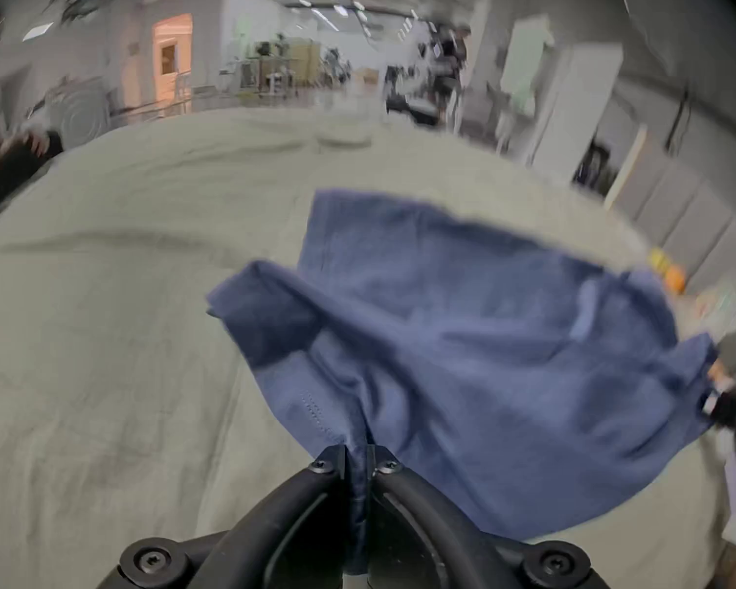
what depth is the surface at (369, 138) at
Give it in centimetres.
49.7cm.
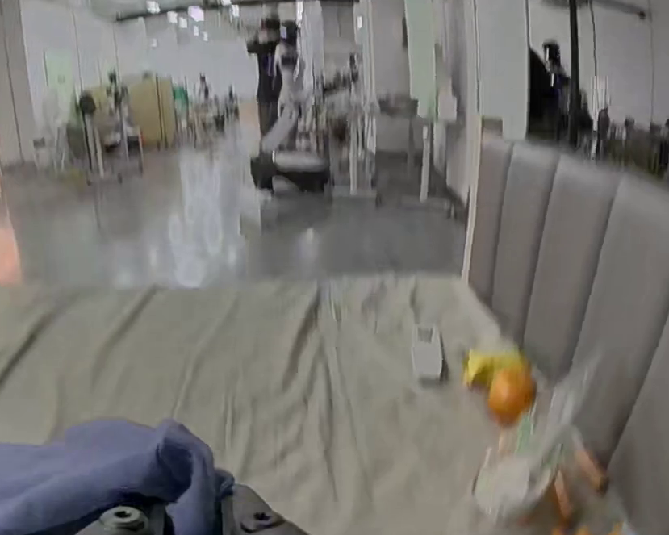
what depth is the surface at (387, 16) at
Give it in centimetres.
539.4cm.
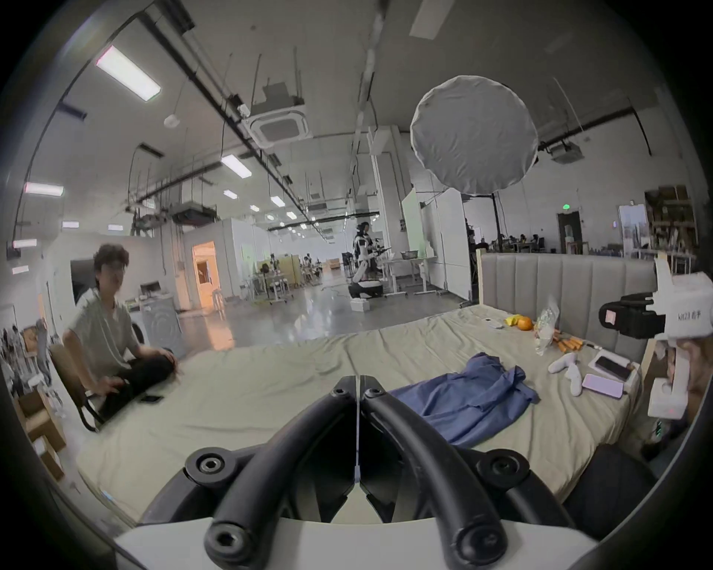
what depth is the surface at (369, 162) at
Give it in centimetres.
678.8cm.
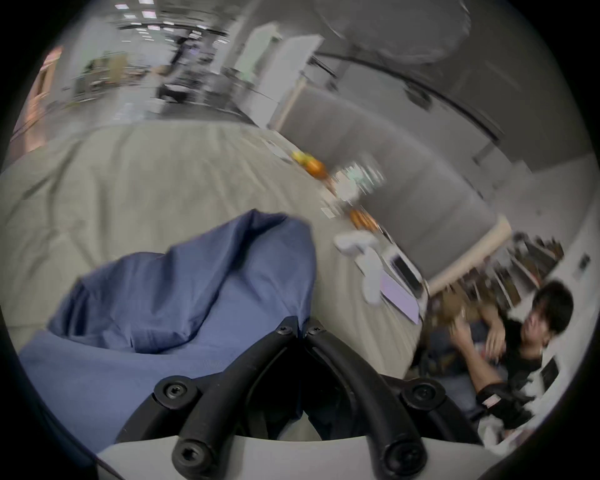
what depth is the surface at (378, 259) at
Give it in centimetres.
43.3cm.
